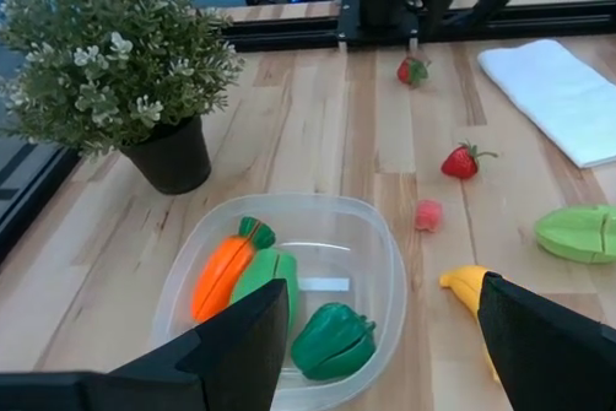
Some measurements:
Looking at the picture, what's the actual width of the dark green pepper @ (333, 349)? around 44 mm
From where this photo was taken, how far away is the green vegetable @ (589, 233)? around 310 mm
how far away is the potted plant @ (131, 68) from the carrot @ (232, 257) around 165 mm
